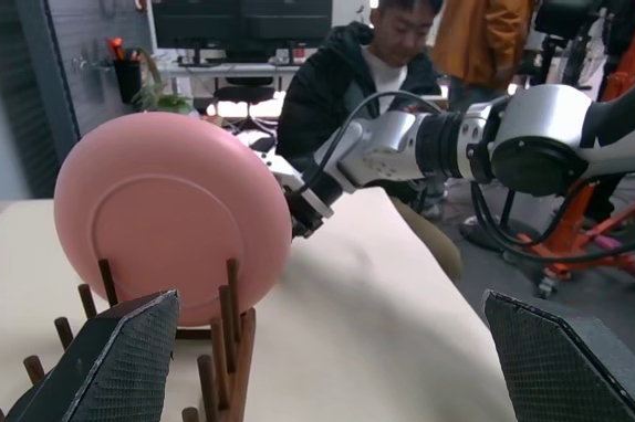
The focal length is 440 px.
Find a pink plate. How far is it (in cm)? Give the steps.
Pixel: (163, 196)
Opposite edges: (60, 174), (286, 258)
Span in the image = √((286 − 60)² + (258 − 174)²) = 241 px
Actual span ≈ 18.0 cm
Depth = focal length × actual span ÷ span in the image = 440 × 18.0 ÷ 241 = 32.9 cm
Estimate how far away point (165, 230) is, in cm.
33.0
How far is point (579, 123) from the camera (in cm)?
31.2
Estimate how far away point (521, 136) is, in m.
0.316
